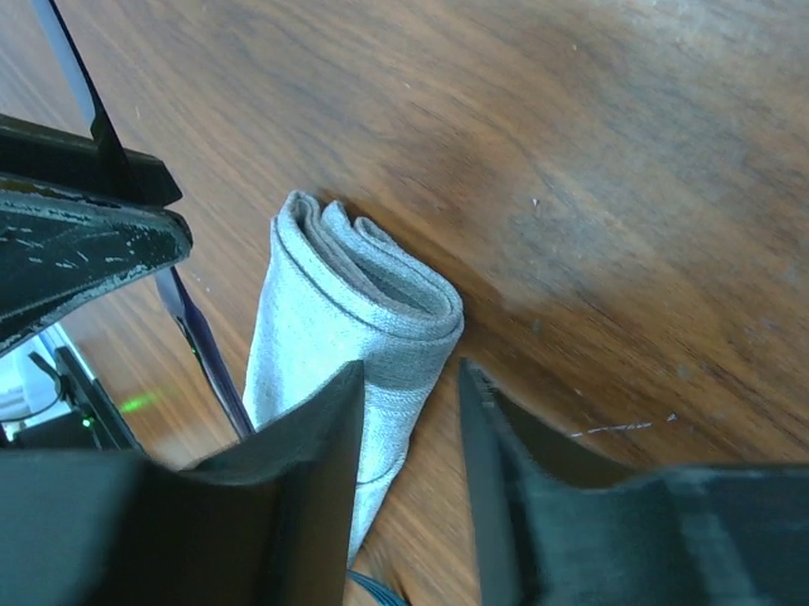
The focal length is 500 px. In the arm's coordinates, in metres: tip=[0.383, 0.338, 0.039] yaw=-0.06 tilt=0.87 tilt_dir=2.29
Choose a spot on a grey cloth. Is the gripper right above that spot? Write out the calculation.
Grey cloth: at (346, 297)
Spot straight below the gripper: (415, 368)
Gap right in the picture ≈ -0.017 m
Gap up in the picture ≈ 0.022 m
Picture right, in the arm's axes = (cos(yaw), sin(yaw)) = (cos(-0.06), sin(-0.06)) = (0.998, -0.060)
Picture up, in the arm's axes = (-sin(yaw), cos(yaw)) = (0.060, 0.998)
Move = gap right * picture right + gap up * picture up = -0.017 * (0.998, -0.060) + 0.022 * (0.060, 0.998) = (-0.016, 0.023) m
Goal = tip + move = (0.383, 0.338) + (-0.016, 0.023) = (0.367, 0.361) m
Distance to move = sqrt((-0.016)^2 + 0.023^2) = 0.028 m
Lined up (within 0.02 m)? 0.028 >= 0.02, so no
